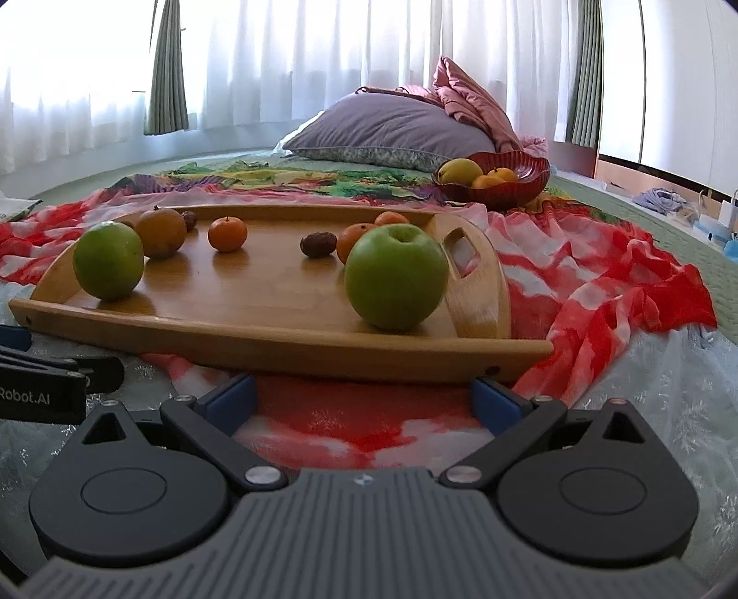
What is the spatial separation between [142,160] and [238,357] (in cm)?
186.4

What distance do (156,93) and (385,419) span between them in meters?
1.875

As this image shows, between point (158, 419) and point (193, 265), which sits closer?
point (158, 419)

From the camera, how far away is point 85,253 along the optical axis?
17.7 cm

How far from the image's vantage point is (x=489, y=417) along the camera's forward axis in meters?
0.116

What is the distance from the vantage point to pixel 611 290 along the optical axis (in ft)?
0.815

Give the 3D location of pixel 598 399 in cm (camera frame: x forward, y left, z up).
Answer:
(13.5, -11.5, -5.2)

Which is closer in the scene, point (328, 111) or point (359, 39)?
point (328, 111)

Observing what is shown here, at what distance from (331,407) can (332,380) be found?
1.7 cm

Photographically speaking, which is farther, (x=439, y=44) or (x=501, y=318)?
(x=439, y=44)

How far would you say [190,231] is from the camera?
1.104 ft

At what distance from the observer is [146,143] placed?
1.452m

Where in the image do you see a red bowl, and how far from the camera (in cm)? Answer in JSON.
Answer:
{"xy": [516, 184], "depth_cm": 47.1}

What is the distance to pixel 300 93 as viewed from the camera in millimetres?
1484

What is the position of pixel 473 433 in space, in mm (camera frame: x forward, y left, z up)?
(126, -44, -56)

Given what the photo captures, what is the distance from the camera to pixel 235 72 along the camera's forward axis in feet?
4.664

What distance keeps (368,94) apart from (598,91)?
120.8 centimetres

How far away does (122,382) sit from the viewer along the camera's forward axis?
0.143 m

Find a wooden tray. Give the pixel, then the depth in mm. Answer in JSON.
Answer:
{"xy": [258, 294], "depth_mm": 225}
